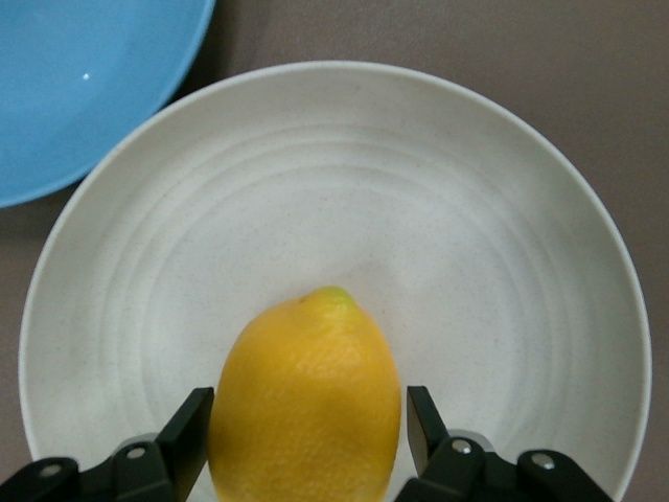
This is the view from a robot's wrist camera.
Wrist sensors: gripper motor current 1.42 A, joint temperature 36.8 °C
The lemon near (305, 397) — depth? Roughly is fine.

5 in

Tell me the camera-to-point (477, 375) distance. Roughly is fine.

7 in

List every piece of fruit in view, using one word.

Lemon

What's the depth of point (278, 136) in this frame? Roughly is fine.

6 in

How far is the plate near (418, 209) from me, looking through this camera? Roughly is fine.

6 in

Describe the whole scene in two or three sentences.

A yellow lemon sits on a large off-white dish with faint circular ridges, between two black gripper fingers. Part of a blue dish is also visible, and everything rests on a plain brownish-grey surface.

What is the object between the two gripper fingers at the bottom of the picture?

It is a lemon.

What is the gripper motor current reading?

1.42 A

